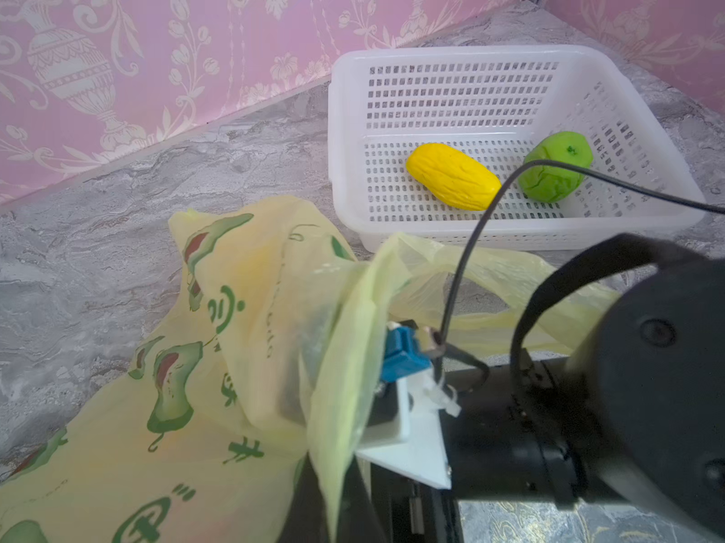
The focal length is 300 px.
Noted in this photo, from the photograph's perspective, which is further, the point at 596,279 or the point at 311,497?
the point at 596,279

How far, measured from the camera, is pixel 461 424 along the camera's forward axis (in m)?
0.150

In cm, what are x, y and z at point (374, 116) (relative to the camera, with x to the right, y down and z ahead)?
(1.5, -22.3, 47.1)

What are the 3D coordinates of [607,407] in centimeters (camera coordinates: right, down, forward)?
(6.1, 3.2, 8.4)

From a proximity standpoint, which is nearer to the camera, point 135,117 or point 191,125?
point 135,117

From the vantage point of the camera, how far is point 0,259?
13.71 inches

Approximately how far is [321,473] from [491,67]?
0.498 m

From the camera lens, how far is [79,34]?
32.7cm

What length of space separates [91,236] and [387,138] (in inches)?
17.21

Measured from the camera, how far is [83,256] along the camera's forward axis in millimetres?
359

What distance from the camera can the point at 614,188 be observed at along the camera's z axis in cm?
38.0

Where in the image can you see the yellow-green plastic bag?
(230, 306)

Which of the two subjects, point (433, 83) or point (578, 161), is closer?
point (578, 161)

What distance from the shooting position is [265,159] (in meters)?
0.443

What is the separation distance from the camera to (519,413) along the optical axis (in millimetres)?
146

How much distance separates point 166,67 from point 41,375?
0.397m

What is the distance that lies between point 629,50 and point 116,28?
0.883 meters

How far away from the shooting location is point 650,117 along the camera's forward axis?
14.00 inches
